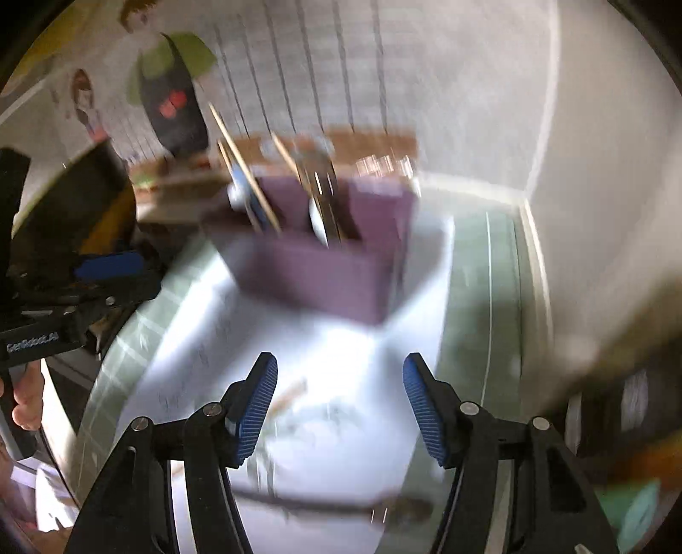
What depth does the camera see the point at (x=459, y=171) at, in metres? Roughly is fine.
0.27 metres
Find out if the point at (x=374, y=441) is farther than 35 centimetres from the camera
no
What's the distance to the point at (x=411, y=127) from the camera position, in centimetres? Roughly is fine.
25 centimetres
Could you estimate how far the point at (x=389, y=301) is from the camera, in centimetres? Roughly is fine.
21 centimetres
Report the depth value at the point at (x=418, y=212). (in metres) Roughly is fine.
0.33 metres
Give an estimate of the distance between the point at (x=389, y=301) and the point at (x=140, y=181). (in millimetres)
679 millimetres
